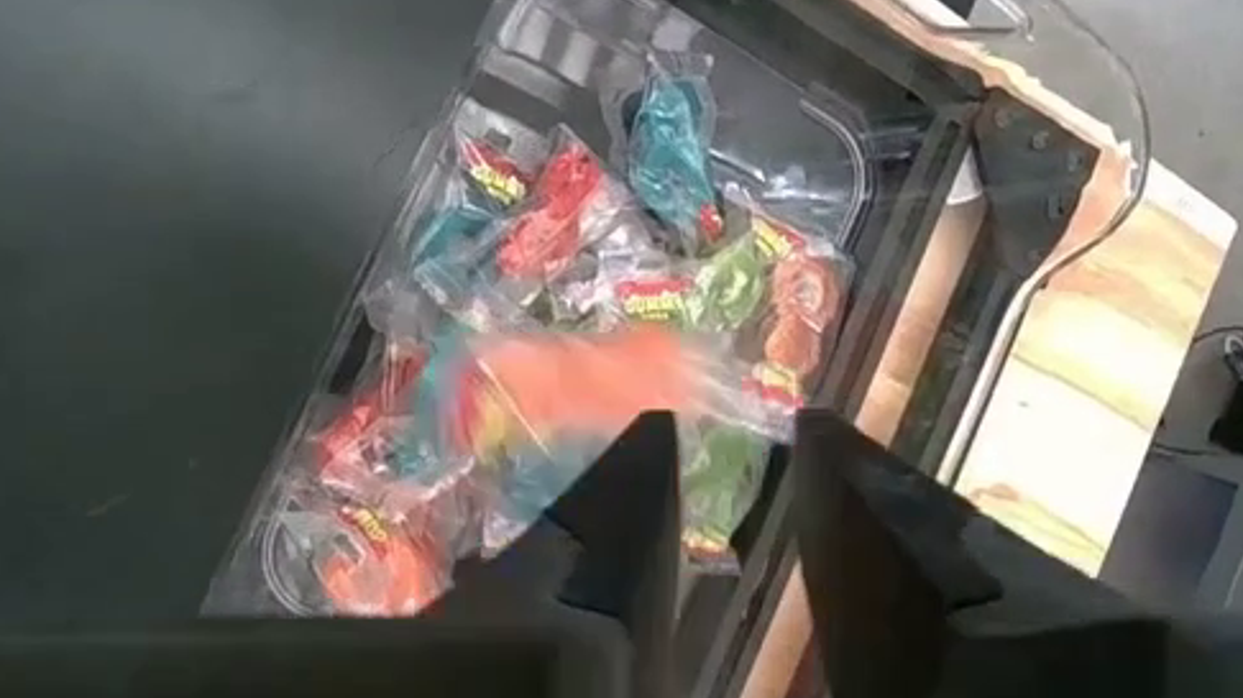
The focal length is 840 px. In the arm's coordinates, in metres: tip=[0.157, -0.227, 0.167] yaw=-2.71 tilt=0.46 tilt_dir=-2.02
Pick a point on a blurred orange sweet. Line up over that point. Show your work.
Blurred orange sweet: pixel (586, 397)
Going straight down, the gripper lands at: (513, 336)
Error right in the image ≈ 0.021 m
Error up in the image ≈ -0.019 m
Image right, in the arm's axes = (cos(yaw), sin(yaw)) = (cos(-2.71), sin(-2.71)) = (-0.908, -0.418)
Image up, in the arm's axes = (-sin(yaw), cos(yaw)) = (0.418, -0.908)
Move = error right * image right + error up * image up = 0.021 * (-0.908, -0.418) + (-0.019) * (0.418, -0.908) = (-0.027, 0.008) m
Goal = tip + move = (0.157, -0.227) + (-0.027, 0.008) = (0.130, -0.219) m
Distance to move = sqrt((-0.027)^2 + 0.008^2) = 0.028 m
Lined up already (within 0.02 m)? 0.028 >= 0.02, so no
